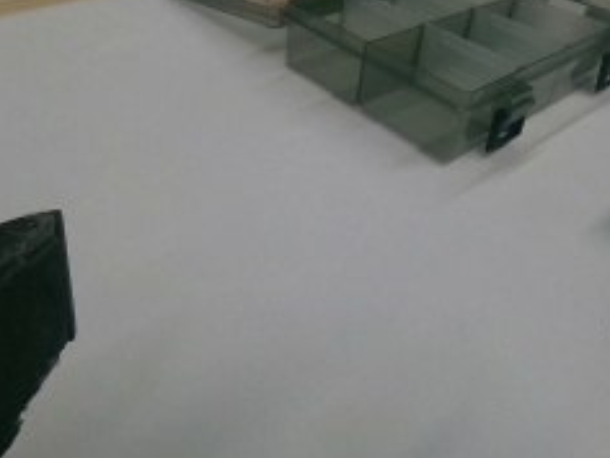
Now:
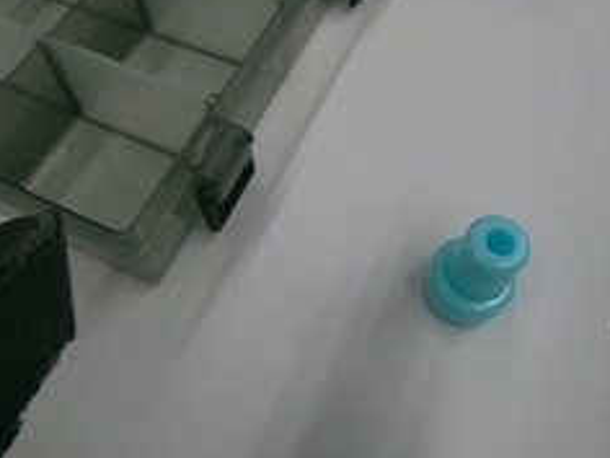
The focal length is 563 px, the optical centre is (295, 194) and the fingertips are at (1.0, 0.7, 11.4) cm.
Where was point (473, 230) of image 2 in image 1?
out of view
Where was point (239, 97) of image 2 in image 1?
[535, 75]
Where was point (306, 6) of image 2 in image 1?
[574, 61]
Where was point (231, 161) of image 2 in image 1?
[521, 104]
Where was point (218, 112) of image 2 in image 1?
[520, 76]
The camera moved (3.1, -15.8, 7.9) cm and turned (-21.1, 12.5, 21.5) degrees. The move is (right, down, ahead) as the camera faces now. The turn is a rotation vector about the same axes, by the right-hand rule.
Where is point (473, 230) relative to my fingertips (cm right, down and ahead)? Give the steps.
Match in image 1: out of view, so can't triangulate
Estimated depth: about 15.2 cm
Right of the camera = (x - centre x) * depth / focal length = (473 - 295) * 15.2 / 563 = 4.8 cm
Down from the camera = (y - centre y) * depth / focal length = (230 - 194) * 15.2 / 563 = 1.0 cm
From the fingertips = (right, down, depth) - fingertips = (4.8, 1.0, 15.2) - (1.0, 0.7, 11.4) = (3.8, 0.3, 3.8) cm
Is that point where the fingertips would close? no
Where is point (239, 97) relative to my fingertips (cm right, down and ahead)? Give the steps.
Match in image 1: (535, 75)
Lens distortion: small
Without the rotation = (535, 75) rotated by (21.1, -12.5, -21.5) degrees = (325, -224)
Shift in y = -224 - 97 = -321 px
Pixels from centre = -224 - 194 = -418 px
Depth = (focal length * move down - pixels from centre * move ahead) / shift = (563 * (-15.8) - (-418) * 7.9) / (-321) = (-8895.4 - (-3302.2)) / (-321) = -5593.2 / (-321) = 17.4 cm
Right of the camera = (x - centre x) * depth / focal length = (239 - 295) * 17.4 / 563 = -1.7 cm
Down from the camera = (y - centre y) * depth / focal length = (97 - 194) * 17.4 / 563 = -3.0 cm
From the fingertips = (right, down, depth) - fingertips = (-1.7, -3.0, 17.4) - (1.0, 0.7, 11.4) = (-2.7, -3.7, 6.0) cm
Is that point where the fingertips would close? no
